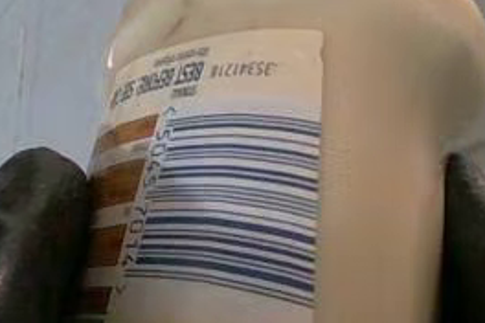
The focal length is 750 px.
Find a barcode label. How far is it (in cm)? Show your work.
Position in the image: (234, 191)
Edges: (219, 285), (246, 112)
Size in the image = √((246 - 219)² + (285 - 112)²) = 175 px
Physical size ≈ 1.8 cm
Distance = focal length · physical size / size in the image = 750 · 1.8 / 175 = 7.7 cm
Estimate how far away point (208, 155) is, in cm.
7.9
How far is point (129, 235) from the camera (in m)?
0.082
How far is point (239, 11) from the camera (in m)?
0.084
